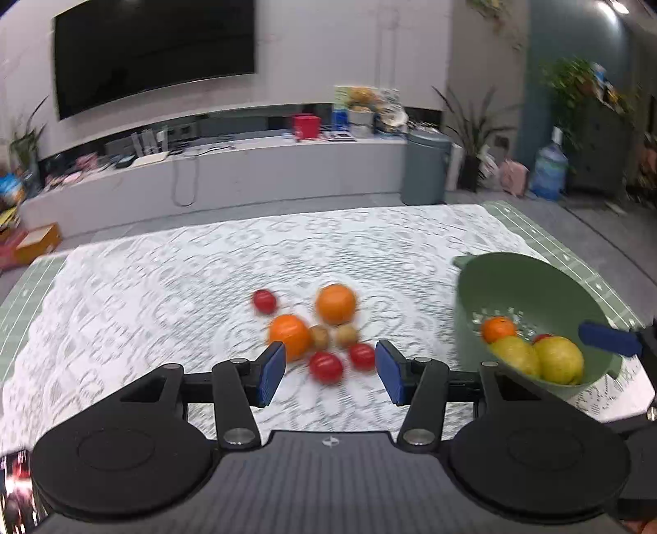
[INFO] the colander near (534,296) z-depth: 1.1 ft.
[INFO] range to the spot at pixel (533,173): 6.8 ft.
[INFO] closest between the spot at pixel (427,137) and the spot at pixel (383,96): The spot at pixel (427,137).
